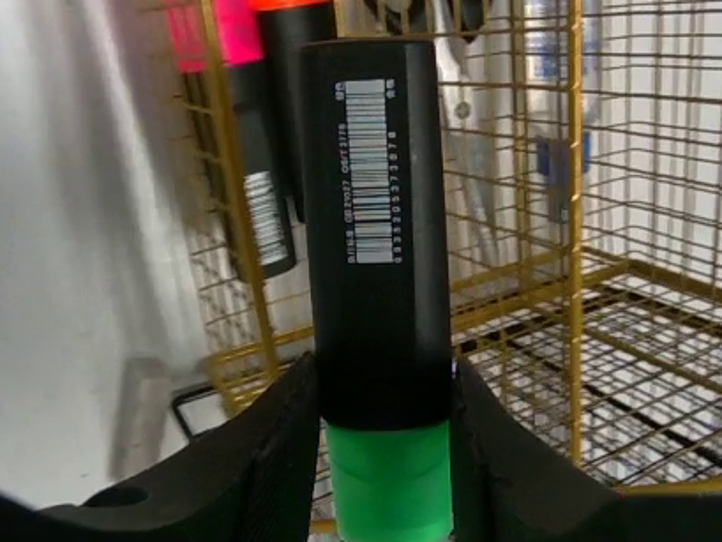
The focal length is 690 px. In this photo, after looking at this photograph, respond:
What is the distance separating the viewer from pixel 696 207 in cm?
41.7

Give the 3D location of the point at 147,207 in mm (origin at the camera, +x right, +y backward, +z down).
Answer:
(-82, -273, -24)

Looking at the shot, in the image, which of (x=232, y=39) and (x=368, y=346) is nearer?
(x=368, y=346)

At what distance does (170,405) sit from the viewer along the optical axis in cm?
29.7

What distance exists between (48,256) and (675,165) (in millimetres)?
329

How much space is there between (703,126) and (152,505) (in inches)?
16.17

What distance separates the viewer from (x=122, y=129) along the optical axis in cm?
26.2

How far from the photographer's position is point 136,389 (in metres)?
0.280

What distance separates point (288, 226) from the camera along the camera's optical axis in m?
0.248

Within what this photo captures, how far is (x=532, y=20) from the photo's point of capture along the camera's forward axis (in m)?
0.278

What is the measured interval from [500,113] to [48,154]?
181 millimetres

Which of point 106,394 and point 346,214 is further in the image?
point 106,394

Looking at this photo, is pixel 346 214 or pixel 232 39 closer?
pixel 346 214

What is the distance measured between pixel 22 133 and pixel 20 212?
0.028 m

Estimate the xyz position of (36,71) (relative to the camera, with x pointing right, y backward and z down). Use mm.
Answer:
(-110, -245, -68)

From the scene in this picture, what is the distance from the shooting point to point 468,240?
322 mm

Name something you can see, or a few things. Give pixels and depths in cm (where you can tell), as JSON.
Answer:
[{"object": "yellow rack", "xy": [572, 120]}, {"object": "pink marker", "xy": [233, 22], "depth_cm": 21.9}]

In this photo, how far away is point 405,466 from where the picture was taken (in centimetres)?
13.9
